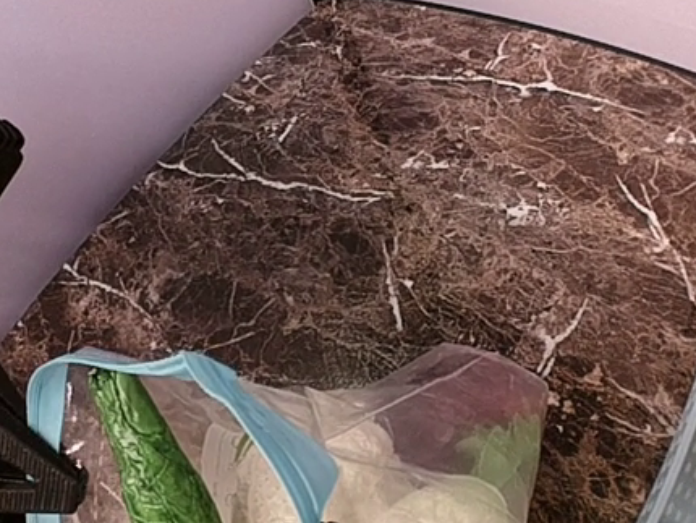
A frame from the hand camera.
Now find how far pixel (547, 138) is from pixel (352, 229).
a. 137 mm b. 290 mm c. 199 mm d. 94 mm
c. 199 mm
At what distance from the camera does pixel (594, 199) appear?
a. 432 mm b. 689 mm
a. 432 mm
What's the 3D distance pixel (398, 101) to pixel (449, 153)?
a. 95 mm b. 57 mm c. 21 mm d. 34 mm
a. 95 mm
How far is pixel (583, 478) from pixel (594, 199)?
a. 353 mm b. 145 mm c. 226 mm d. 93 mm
c. 226 mm
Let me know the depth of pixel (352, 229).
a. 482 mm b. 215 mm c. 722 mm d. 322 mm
a. 482 mm
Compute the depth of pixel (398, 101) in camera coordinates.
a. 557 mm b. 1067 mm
a. 557 mm
